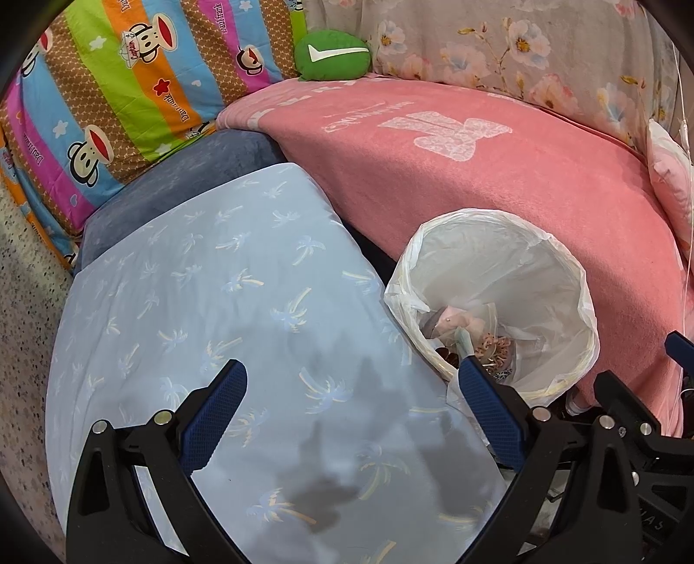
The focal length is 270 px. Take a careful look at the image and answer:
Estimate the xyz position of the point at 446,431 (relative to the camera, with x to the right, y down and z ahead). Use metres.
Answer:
(0.076, 0.121, 0.185)

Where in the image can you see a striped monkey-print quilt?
(109, 100)

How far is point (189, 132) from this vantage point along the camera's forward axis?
0.799m

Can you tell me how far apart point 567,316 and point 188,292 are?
498mm

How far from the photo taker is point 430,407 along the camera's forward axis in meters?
0.200

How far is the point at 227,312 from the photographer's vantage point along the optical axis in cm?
28.3

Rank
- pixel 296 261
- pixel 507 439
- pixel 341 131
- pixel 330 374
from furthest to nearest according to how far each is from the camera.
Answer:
1. pixel 341 131
2. pixel 296 261
3. pixel 330 374
4. pixel 507 439

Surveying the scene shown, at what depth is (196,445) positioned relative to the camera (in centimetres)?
6.0

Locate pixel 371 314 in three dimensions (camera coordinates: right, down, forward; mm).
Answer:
(19, 31, 263)

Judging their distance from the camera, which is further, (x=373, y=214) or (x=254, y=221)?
(x=373, y=214)

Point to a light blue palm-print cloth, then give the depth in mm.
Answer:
(208, 304), 294 mm

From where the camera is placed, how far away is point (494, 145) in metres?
0.403

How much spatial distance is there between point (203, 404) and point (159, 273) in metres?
0.379

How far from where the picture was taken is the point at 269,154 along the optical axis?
2.408 feet

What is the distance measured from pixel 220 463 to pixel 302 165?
666 mm

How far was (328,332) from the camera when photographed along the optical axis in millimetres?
256

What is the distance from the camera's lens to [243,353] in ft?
0.813

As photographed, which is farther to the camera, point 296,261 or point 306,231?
point 306,231

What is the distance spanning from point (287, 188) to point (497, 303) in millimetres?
413
